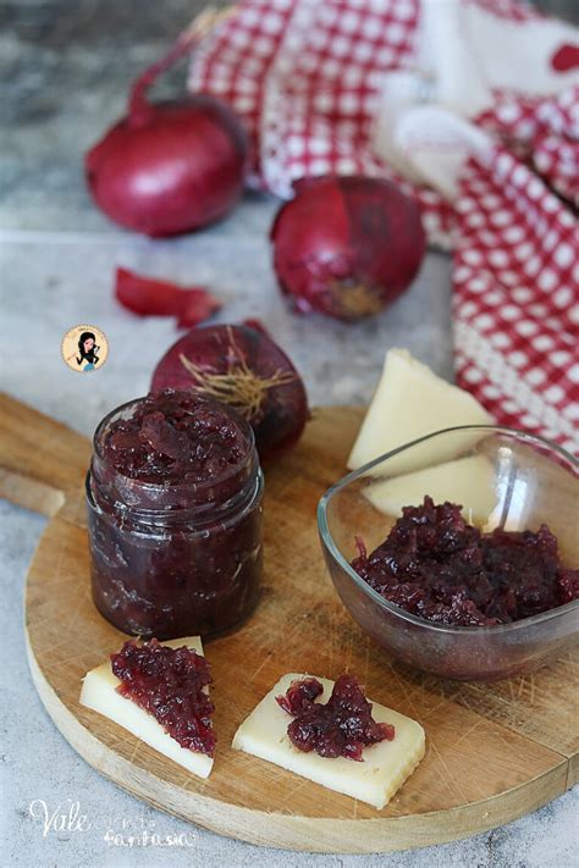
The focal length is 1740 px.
The glass jar — depth (centimeters)? Don't use digits. Answer: Sixty-one centimetres
The cheese triangle seen at (413, 412) — depth (centimeters)? Don't use digits. Answer: Seventy-one centimetres
The cheese slice seen at (336, 770) — depth (centimeters)? Don't use digits. Answer: Fifty-seven centimetres
